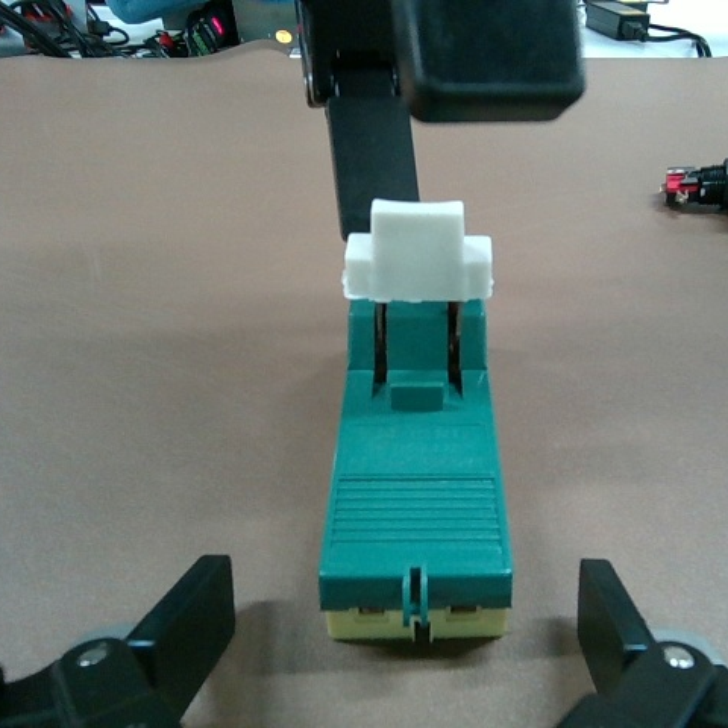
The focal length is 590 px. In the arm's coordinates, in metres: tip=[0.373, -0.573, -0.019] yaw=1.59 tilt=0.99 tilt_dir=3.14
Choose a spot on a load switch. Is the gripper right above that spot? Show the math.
Load switch: at (417, 501)
Where the gripper would land: (407, 592)
Error right in the picture ~ 0.003 m
Error up in the picture ~ 0.001 m
Picture right, in the arm's axes = (cos(yaw), sin(yaw)) = (cos(1.59), sin(1.59)) = (-0.019, 1.000)
Picture up, in the arm's axes = (-sin(yaw), cos(yaw)) = (-1.000, -0.019)
Move = error right * picture right + error up * picture up = 0.003 * (-0.019, 1.000) + 0.001 * (-1.000, -0.019) = (-0.001, 0.003) m
New position = tip + move = (0.373, -0.573) + (-0.001, 0.003) = (0.372, -0.570) m
Length of the move = sqrt((-0.001)**2 + 0.003**2) = 0.003 m
Lined up (within 0.02 m)? 0.003 < 0.02, so yes
